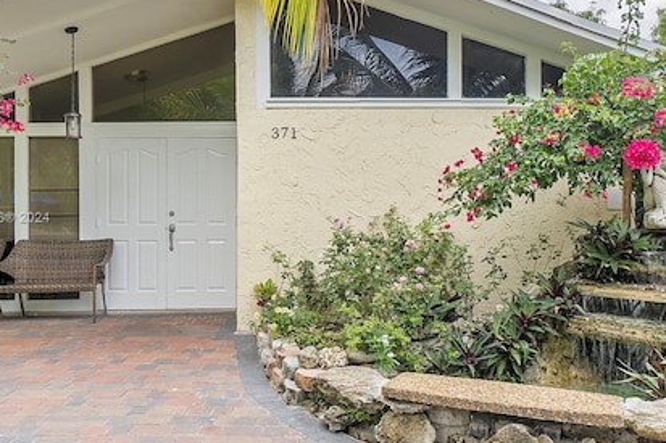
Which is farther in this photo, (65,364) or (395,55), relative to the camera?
(395,55)

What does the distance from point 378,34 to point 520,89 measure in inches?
63.3

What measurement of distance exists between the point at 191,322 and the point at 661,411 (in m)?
5.16

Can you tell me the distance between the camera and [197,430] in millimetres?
3547

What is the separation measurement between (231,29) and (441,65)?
114 inches

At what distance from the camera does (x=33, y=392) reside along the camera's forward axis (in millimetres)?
4326

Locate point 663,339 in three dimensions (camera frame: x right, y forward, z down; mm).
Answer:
(2157, 3711, 767)

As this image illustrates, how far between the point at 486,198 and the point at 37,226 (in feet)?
18.8

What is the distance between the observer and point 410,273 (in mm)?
4933

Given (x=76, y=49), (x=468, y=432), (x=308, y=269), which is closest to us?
(x=468, y=432)

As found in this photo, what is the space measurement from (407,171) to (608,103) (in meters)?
2.15

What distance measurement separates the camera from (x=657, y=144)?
409cm

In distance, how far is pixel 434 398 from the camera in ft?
10.3

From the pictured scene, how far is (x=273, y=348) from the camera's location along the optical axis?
462 centimetres

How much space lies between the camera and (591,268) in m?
4.67

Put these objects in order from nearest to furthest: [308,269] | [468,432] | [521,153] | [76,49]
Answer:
[468,432], [521,153], [308,269], [76,49]

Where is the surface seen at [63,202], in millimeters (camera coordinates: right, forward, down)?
(-3376, 7513, -246)

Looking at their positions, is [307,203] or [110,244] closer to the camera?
[307,203]

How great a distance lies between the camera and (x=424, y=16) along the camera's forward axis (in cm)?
609

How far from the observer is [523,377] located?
407cm

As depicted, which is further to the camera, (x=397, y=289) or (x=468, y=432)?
(x=397, y=289)

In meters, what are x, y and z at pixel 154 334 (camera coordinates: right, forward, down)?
(-1.87, 6.22, 1.18)

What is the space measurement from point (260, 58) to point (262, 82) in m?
0.25
